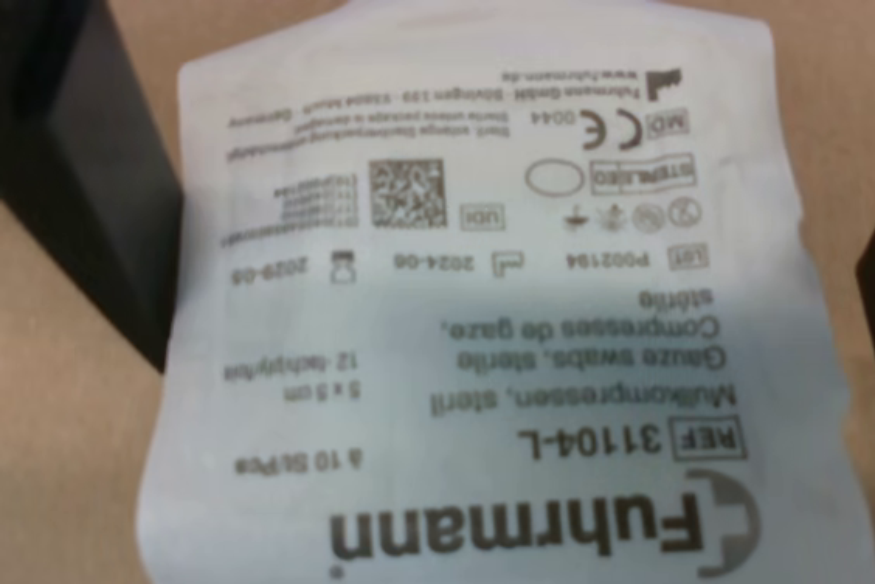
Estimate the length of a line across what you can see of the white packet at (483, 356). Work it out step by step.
Physical size ~ 7.1 cm
Opposite edges: (168, 356), (838, 356)
Size in the image = 838 - 168 = 670 px
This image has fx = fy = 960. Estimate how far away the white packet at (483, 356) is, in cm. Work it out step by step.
Distance = focal length * physical size / size in the image = 960 * 7.1 / 670 = 10.2 cm
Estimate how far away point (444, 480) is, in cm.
9.3
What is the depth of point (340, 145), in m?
0.107
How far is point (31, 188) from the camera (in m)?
0.085
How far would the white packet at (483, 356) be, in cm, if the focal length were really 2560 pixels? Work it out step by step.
Distance = focal length * physical size / size in the image = 2560 * 7.1 / 670 = 27.1 cm
